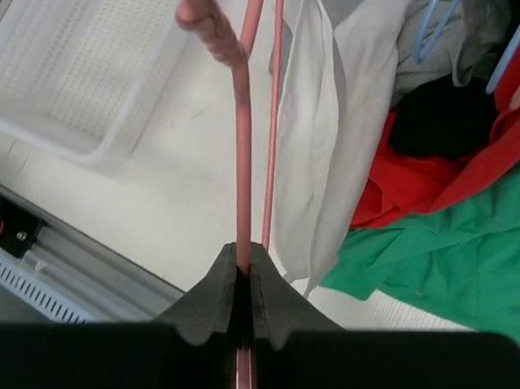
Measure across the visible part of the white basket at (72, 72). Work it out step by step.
Real size: about 25.0 cm
Edges: (8, 9), (162, 86)
Size in the image = sqrt((162 - 8)^2 + (86 - 9)^2) = 172 px
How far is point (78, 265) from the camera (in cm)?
57.7
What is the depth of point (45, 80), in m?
0.64
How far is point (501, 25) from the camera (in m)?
0.31
